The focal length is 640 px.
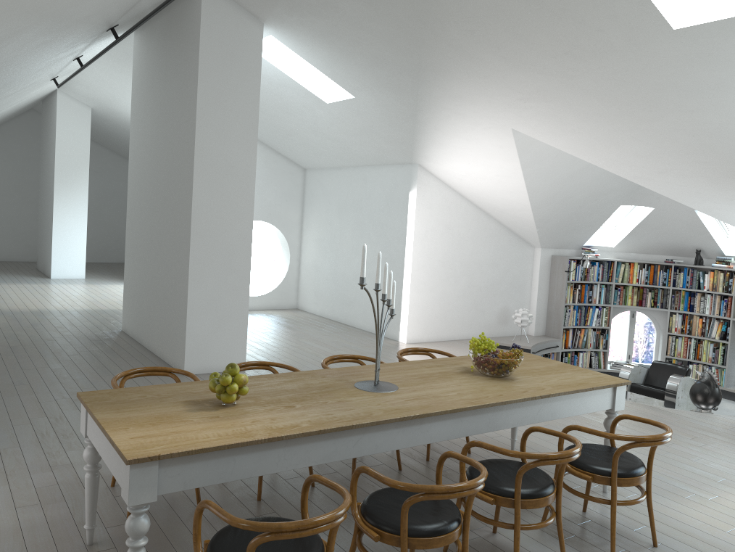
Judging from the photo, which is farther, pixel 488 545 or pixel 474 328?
pixel 474 328

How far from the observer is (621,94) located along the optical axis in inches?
217

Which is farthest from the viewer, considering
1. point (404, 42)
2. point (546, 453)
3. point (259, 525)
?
point (404, 42)

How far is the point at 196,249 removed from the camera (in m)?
6.81

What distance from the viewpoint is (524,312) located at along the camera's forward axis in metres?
10.0

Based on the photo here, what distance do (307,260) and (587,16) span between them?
780 cm

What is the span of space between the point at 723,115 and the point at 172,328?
5803mm

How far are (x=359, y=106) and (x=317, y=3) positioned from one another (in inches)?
82.0

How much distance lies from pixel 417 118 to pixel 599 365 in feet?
19.1

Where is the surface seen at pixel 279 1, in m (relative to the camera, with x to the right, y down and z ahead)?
(-0.88, -2.74, 6.33)

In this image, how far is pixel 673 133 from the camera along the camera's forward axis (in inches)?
226

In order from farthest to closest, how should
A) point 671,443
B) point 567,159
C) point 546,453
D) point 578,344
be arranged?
point 578,344 → point 567,159 → point 671,443 → point 546,453

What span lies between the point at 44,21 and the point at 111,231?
1572 centimetres

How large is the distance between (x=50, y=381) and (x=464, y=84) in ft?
16.6

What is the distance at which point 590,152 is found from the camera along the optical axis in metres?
6.75

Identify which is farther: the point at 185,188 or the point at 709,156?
the point at 185,188

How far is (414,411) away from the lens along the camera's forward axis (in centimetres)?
341

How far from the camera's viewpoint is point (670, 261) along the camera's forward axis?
35.1ft

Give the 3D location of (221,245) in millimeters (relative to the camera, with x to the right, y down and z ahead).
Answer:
(-1582, -330, 6952)

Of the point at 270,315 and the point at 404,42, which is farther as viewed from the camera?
the point at 270,315

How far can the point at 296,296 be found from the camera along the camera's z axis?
1211cm

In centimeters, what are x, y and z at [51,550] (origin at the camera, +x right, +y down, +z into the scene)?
(-162, 140, 334)

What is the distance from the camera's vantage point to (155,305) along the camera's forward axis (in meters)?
7.75
